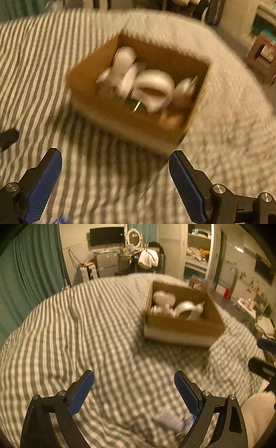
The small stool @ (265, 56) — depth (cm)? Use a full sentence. The camera depth at the small stool @ (265, 56) is 163.6 centimeters.
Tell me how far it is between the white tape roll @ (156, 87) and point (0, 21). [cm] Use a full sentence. A straight line from the white tape roll @ (156, 87) to point (0, 21) would be 243.0 centimeters long.
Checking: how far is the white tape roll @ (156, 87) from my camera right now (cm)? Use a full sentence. The distance from the camera to the white tape roll @ (156, 87) comes out to 34.0 centimeters.
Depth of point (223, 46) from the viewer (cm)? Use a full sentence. Point (223, 46) is at a depth of 64.4 centimeters.
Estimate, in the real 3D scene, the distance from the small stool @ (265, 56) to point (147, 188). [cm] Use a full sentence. As the crow flies, the small stool @ (265, 56) to point (147, 188) is 213.2 centimeters.
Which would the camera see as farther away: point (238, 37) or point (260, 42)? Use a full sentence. Between point (238, 37) and point (260, 42), the greater distance from the camera belongs to point (238, 37).
